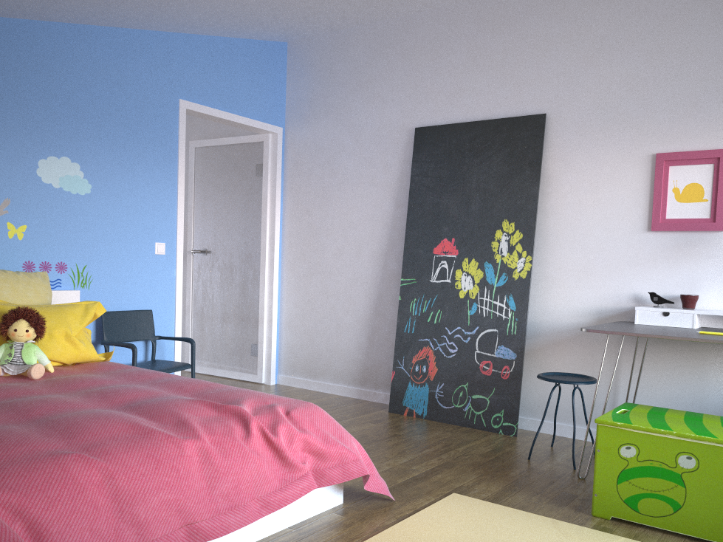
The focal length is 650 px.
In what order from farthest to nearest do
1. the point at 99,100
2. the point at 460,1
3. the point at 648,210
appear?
1. the point at 460,1
2. the point at 99,100
3. the point at 648,210

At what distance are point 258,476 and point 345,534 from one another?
449 millimetres

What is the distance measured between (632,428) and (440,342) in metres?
1.86

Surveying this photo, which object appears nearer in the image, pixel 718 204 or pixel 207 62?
pixel 718 204

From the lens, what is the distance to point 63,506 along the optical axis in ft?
5.69

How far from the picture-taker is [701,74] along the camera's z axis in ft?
12.0

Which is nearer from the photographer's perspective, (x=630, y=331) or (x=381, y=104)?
(x=630, y=331)

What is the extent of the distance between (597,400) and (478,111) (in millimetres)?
2030

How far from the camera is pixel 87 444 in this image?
1.99 m

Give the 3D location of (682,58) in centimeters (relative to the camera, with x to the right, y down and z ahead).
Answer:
(179, -118, 370)

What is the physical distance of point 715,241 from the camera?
357cm

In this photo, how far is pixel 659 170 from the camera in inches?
147

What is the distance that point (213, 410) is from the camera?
2.44 meters

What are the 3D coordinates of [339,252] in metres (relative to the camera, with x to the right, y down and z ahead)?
(-0.17, -0.14, 5.12)

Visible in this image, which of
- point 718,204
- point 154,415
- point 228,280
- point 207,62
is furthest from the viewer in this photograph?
point 228,280

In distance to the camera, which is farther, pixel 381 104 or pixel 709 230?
pixel 381 104

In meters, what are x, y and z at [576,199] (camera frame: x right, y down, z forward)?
(1.32, -0.44, 4.03)

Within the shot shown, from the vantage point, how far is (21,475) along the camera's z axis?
1.74m

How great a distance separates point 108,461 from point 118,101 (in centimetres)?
295

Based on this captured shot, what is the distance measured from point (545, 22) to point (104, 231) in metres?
3.07

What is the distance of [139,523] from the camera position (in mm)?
1884

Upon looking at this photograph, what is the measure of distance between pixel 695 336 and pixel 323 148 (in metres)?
3.17

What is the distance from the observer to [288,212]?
215 inches
